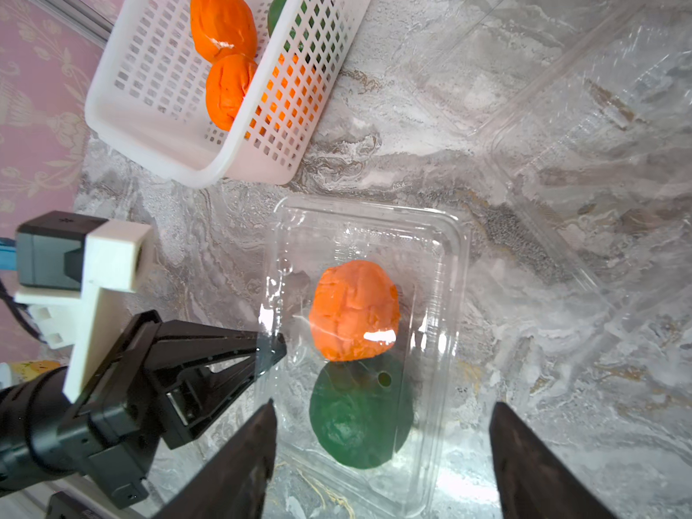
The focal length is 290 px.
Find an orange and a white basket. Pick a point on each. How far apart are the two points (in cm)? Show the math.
Orange: at (354, 316), depth ~ 18.6 cm
White basket: at (146, 114), depth ~ 36.0 cm
Difference in the image plane ~ 33.6 cm
Depth difference = 36.0 - 18.6 = 17.4 cm
Straight-line distance = sqrt(difference in the image plane**2 + depth difference**2) = sqrt(33.6**2 + 17.4**2) = 37.8 cm
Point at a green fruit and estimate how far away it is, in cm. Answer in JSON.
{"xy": [362, 397], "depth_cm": 18.8}
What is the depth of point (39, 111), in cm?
53.1
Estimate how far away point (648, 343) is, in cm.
18.5
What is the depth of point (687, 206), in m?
0.188
